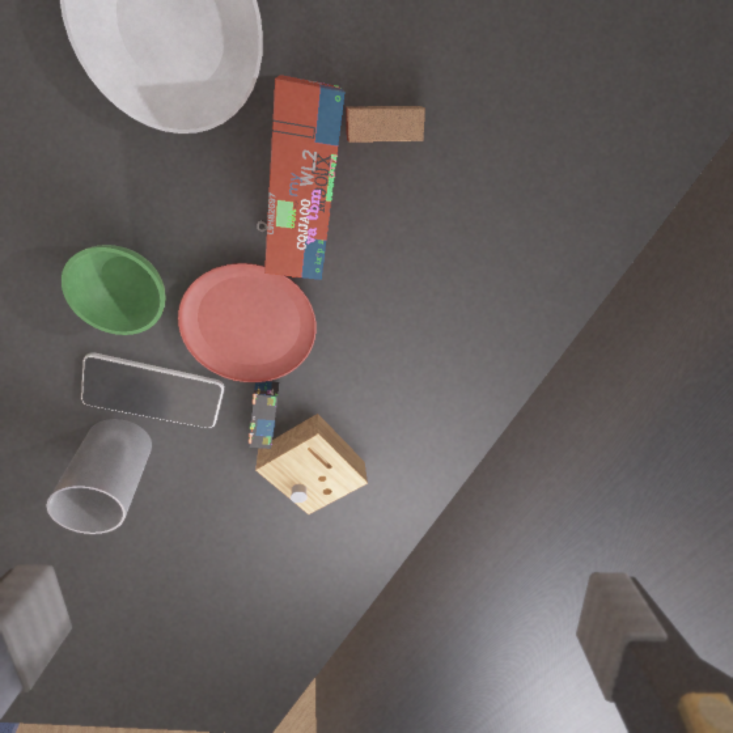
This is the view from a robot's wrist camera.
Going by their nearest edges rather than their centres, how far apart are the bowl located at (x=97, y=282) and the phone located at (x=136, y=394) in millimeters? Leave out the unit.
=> 67
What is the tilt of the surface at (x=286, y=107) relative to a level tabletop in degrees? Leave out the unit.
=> 0
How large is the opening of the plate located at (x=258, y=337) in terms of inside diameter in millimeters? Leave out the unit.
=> 147
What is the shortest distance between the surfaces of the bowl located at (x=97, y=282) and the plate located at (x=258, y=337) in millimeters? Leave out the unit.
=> 19
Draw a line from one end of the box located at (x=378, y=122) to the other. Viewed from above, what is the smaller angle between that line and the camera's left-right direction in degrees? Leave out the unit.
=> 0
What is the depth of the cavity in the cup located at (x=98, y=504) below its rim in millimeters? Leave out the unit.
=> 109
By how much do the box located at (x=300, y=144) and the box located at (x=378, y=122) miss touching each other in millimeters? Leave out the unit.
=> 8
